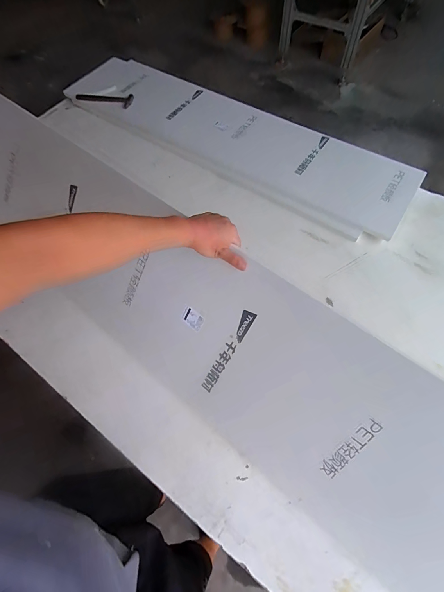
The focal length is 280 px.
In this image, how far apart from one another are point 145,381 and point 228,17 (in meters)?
2.74

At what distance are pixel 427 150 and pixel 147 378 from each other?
92.52 inches

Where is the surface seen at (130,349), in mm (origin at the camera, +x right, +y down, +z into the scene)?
(-219, 128, 677)

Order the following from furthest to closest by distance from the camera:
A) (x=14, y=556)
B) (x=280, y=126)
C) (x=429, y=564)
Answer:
1. (x=280, y=126)
2. (x=429, y=564)
3. (x=14, y=556)

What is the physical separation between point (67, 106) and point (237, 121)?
73.8 centimetres

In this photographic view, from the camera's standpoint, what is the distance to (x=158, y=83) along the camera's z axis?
114.5 cm

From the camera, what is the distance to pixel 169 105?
1.07 m

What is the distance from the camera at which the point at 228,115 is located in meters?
1.02

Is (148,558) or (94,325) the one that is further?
(94,325)

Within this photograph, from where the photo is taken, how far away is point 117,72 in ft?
3.82

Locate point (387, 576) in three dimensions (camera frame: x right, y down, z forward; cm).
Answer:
(31.3, 53.1, 53.3)

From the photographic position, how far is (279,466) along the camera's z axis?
61.1cm

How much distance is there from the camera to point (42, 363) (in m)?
0.72

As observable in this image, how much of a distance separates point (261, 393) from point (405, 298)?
1.547 feet

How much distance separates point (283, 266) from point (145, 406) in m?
0.53

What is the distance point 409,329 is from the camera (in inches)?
28.62

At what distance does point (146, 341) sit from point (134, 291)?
0.12 meters

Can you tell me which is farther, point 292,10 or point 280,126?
point 292,10

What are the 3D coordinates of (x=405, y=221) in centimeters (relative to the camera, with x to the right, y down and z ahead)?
(54.6, -22.2, 84.1)

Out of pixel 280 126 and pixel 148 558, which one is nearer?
pixel 148 558

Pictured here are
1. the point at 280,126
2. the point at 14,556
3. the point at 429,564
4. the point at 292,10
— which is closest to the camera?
the point at 14,556

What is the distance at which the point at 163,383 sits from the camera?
0.66 metres

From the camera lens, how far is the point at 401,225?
2.743ft
